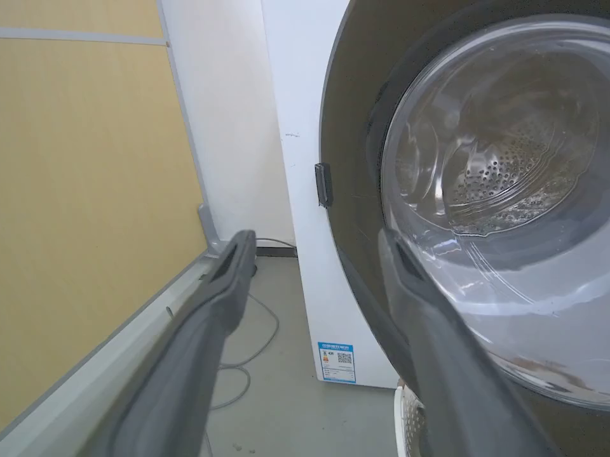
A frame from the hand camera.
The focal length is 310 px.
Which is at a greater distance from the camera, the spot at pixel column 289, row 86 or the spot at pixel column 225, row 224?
spot at pixel column 225, row 224
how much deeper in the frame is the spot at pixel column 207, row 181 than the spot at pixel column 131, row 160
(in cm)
28.7
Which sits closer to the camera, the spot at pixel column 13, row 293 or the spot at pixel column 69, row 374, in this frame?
spot at pixel column 13, row 293
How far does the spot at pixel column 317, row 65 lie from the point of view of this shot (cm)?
38.9
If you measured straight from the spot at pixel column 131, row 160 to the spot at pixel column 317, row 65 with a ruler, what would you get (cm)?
68.6
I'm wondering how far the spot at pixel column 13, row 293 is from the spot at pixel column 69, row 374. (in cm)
24.5
